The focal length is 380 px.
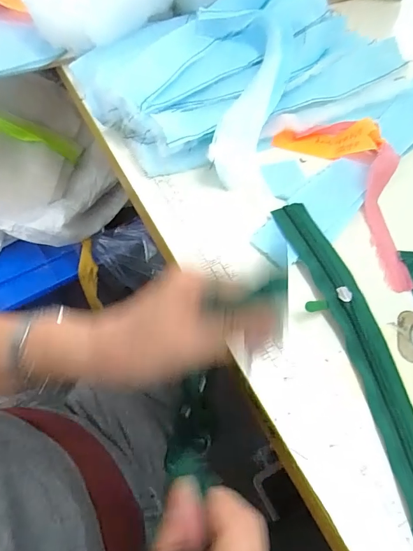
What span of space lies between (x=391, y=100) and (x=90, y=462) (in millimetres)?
466

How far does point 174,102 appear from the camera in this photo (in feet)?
1.211

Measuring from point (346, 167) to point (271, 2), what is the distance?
220mm

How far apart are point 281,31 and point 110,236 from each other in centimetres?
38.6

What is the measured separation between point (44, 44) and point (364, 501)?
533mm

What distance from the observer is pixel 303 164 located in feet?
1.220

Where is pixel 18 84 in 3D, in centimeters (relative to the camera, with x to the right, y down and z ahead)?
(-30.1, -30.7, 59.4)

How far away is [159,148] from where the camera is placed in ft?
1.141

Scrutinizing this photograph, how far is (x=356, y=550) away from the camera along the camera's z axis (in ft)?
0.727

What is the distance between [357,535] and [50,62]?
524 mm

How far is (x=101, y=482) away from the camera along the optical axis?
1.023 ft

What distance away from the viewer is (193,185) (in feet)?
1.174

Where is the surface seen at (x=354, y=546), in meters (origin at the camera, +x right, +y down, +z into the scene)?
(0.086, 0.157, 0.222)

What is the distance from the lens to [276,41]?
40.5cm

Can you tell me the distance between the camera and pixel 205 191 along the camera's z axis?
355 millimetres

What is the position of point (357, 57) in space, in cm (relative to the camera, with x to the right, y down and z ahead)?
(17.1, -24.8, 42.0)

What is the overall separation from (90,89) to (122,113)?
0.149ft

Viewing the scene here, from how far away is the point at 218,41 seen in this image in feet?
1.364

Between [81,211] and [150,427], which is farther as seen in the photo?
[81,211]

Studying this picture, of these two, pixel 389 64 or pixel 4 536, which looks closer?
pixel 4 536

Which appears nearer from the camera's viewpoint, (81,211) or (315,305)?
(315,305)

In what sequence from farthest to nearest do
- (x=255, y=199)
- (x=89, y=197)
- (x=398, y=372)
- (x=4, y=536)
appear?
(x=89, y=197) → (x=255, y=199) → (x=398, y=372) → (x=4, y=536)

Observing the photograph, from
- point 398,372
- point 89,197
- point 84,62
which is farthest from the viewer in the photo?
point 89,197
